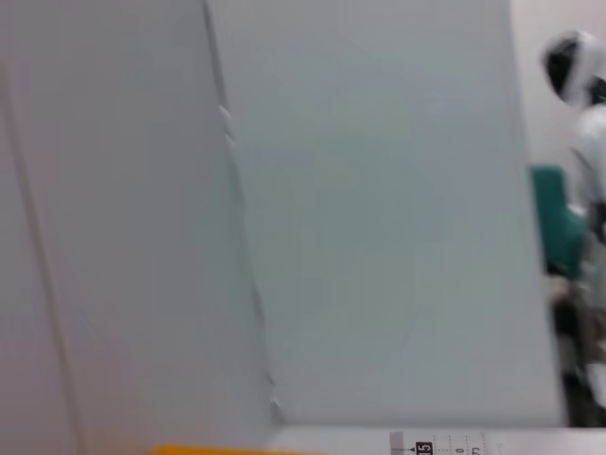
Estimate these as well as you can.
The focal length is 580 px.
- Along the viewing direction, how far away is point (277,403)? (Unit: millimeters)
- 756 mm.
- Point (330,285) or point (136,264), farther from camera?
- Point (330,285).
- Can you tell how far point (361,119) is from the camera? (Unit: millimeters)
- 684 mm.
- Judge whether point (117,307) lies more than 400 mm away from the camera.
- Yes.
